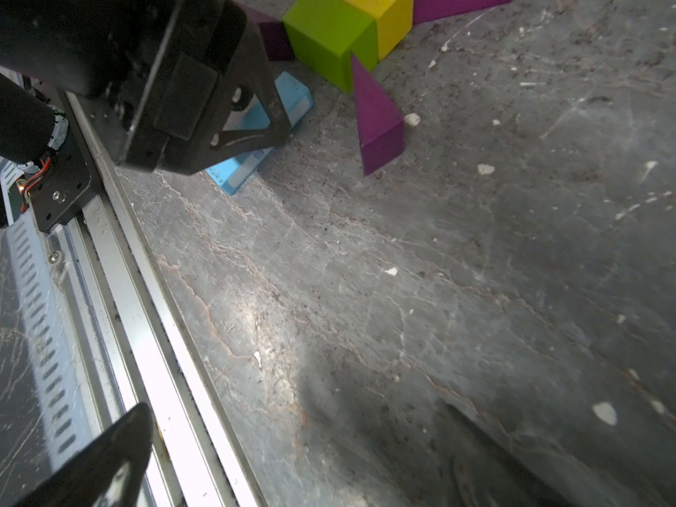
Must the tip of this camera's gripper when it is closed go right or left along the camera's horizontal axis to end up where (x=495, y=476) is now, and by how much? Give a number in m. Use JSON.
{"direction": "right", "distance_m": 0.049}

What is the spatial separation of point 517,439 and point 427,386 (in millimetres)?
38

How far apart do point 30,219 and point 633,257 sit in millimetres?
437

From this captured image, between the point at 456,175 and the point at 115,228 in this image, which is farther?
the point at 115,228

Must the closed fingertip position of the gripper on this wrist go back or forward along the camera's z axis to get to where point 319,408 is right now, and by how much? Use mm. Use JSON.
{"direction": "forward", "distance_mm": 56}

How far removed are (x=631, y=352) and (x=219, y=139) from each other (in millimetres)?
204

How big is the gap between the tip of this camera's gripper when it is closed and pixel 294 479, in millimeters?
77

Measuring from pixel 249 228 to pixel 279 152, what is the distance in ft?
0.182

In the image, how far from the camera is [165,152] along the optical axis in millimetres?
106

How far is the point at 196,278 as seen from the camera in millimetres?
185

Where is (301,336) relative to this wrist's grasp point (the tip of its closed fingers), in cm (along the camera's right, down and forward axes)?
(-0.9, -0.6, 6.8)

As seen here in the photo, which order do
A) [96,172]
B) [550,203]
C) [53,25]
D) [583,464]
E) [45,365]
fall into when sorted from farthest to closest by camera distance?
1. [96,172]
2. [45,365]
3. [550,203]
4. [583,464]
5. [53,25]

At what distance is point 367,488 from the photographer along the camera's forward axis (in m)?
0.138

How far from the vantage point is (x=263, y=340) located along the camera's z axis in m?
0.165

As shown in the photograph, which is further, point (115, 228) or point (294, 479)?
point (115, 228)

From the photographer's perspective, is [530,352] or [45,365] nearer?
[530,352]

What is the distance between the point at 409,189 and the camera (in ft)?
0.564

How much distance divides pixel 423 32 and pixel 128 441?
25.1 cm

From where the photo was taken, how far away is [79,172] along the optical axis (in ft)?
0.741

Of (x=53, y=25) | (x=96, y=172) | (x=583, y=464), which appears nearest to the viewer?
(x=53, y=25)

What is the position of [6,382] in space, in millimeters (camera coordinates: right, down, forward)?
(-267, 98, 192)

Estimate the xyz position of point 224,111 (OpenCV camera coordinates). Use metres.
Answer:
(-0.049, -0.057, 0.116)

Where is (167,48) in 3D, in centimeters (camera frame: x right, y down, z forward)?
(-5.3, -5.9, 8.1)

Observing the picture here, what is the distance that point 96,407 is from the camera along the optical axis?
173 mm

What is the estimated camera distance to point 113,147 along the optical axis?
9.4cm

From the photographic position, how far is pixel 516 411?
137 millimetres

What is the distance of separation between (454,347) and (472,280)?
3.2 centimetres
